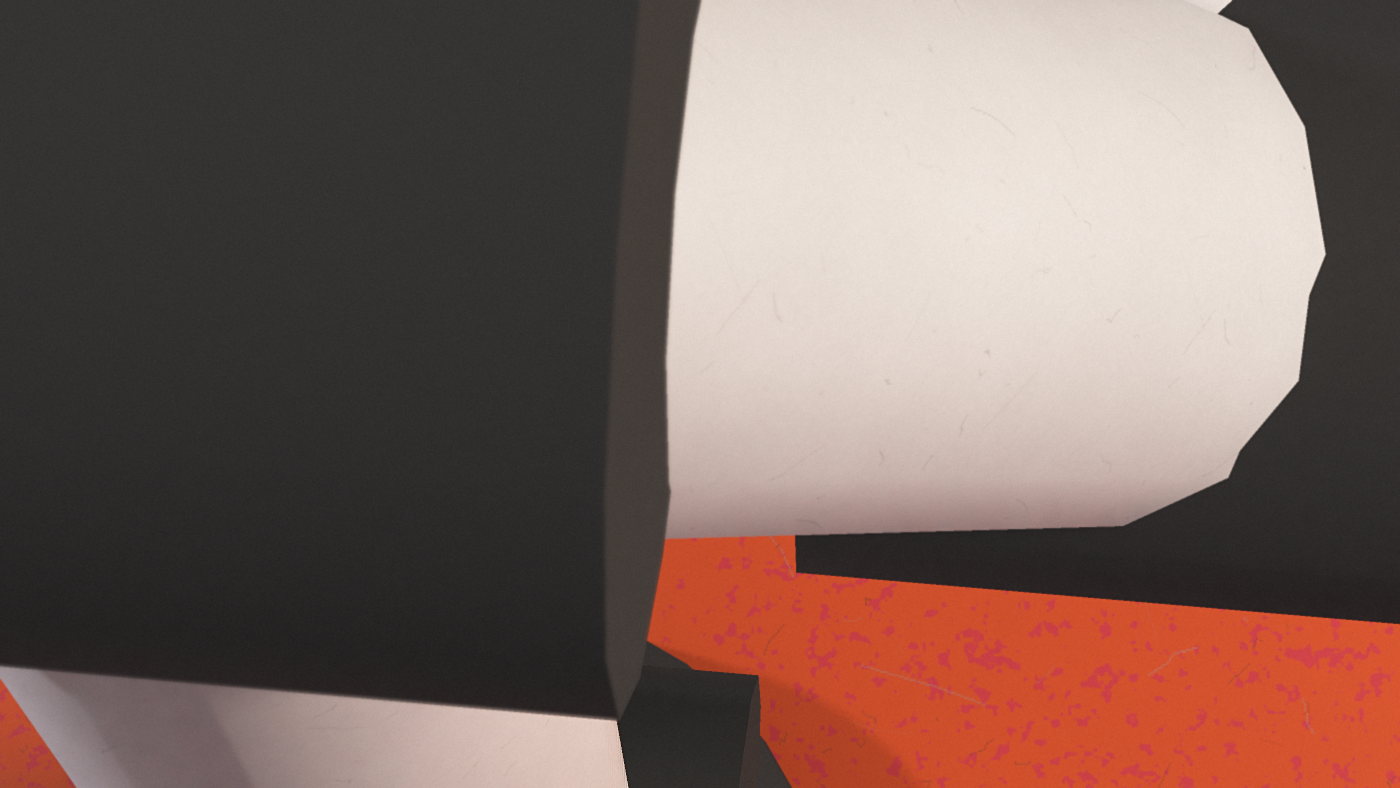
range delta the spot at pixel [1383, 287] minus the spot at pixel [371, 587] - 5 in
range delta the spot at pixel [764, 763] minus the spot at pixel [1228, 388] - 11 in
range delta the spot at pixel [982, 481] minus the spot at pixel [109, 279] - 5 in
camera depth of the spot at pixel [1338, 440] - 17 in
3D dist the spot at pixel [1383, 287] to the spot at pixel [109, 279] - 8 in
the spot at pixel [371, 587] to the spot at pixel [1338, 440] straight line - 7 in
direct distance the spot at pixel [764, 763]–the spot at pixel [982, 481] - 12 in
